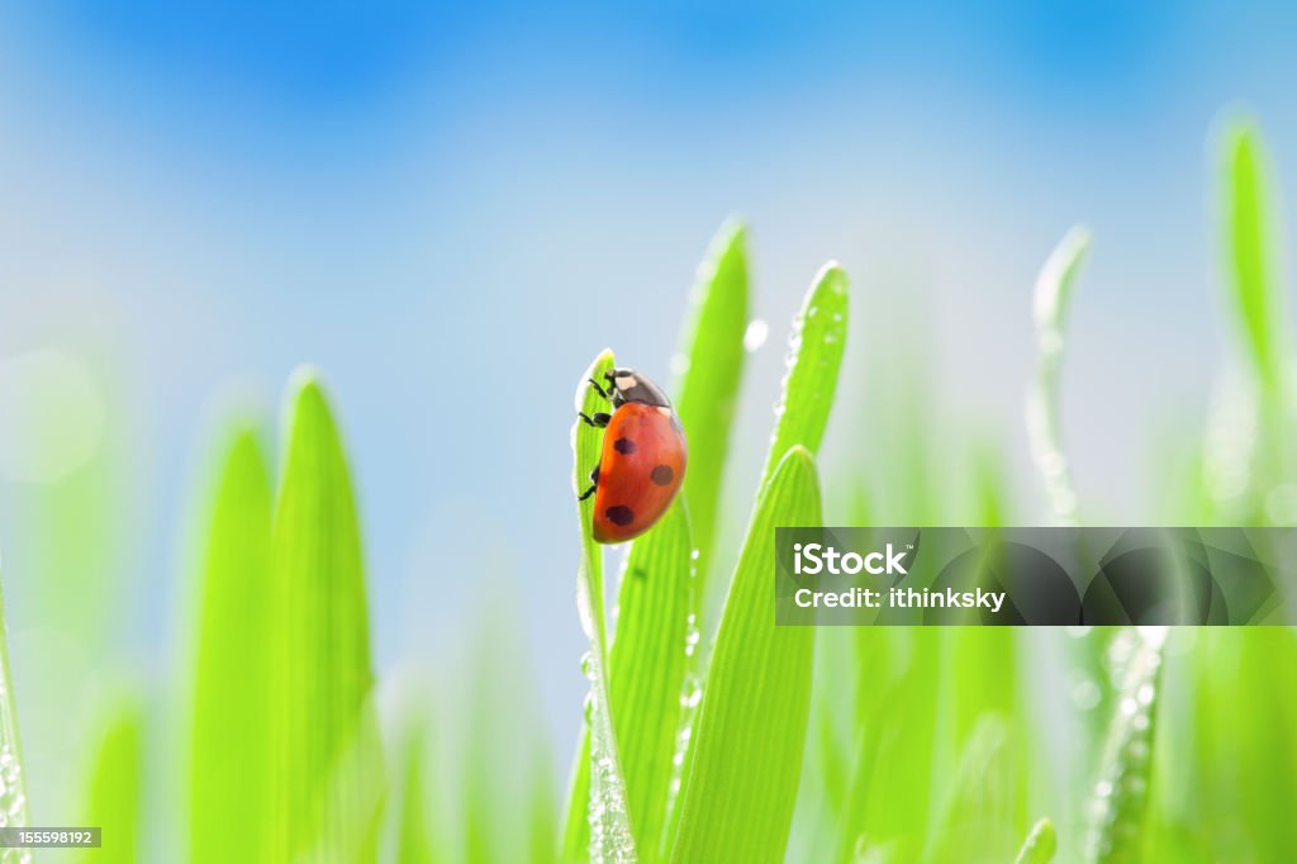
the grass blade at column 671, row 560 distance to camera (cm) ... 6.4
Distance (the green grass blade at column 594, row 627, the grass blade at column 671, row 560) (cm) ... 1.0
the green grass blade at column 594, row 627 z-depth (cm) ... 5.4
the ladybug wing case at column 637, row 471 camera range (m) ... 0.065
